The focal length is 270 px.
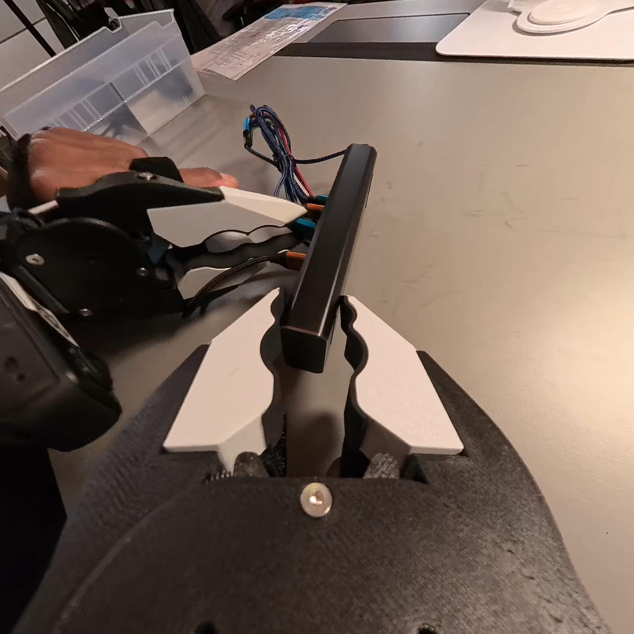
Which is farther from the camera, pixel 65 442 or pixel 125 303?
pixel 125 303

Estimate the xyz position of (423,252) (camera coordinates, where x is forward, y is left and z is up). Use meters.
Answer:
(0.203, -0.081, 0.049)

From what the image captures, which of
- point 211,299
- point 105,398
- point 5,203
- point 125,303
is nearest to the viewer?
point 105,398

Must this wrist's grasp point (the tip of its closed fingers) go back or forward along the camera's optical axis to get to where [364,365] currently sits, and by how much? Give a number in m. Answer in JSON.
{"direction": "back", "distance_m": 0.066}

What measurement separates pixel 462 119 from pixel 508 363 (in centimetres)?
25.6

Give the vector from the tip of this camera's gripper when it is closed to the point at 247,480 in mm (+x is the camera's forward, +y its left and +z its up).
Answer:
(-100, 13, -46)

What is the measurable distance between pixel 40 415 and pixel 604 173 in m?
0.350

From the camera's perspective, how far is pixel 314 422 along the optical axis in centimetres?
16.3

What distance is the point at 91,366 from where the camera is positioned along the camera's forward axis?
0.112 m

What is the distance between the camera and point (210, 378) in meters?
0.081

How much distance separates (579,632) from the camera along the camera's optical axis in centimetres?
4.0

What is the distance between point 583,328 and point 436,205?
0.133 meters

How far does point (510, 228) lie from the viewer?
19.4cm

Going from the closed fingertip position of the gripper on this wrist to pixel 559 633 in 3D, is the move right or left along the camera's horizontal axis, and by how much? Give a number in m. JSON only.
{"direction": "right", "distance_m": 0.035}

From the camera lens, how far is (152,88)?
0.424m

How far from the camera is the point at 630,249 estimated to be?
0.542 feet

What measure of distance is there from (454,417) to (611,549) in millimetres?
115

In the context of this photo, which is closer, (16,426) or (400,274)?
(16,426)

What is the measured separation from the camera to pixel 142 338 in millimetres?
233

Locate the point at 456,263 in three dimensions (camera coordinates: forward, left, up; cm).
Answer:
(19.2, -10.1, 3.8)

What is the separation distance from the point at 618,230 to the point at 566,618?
23.0 cm

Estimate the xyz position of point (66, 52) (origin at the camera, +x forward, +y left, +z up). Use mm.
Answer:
(465, 439, 463)

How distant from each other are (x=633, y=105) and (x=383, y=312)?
278 mm

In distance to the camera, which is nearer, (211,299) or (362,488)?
(362,488)

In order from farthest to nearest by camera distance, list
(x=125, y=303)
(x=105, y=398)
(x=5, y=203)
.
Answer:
(x=5, y=203)
(x=125, y=303)
(x=105, y=398)

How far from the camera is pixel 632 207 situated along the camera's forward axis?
0.178m

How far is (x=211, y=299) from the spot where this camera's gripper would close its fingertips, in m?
0.088
